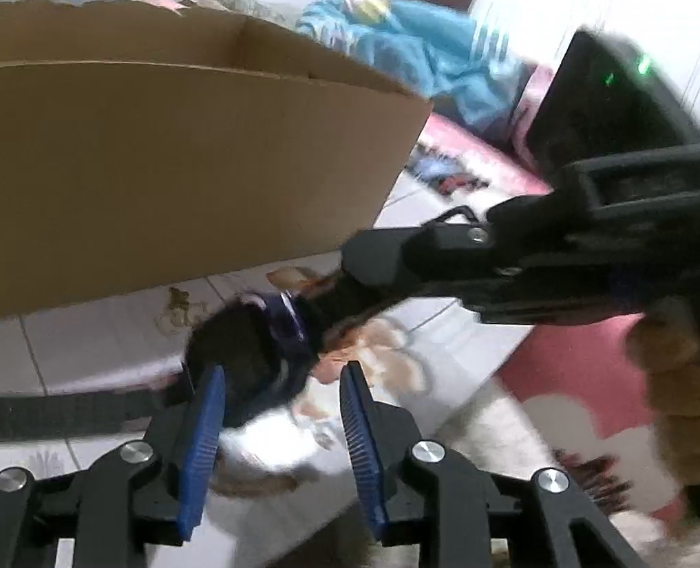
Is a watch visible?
Yes
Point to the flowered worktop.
(88, 342)
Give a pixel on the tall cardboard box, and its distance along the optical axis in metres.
(101, 163), 0.13 m
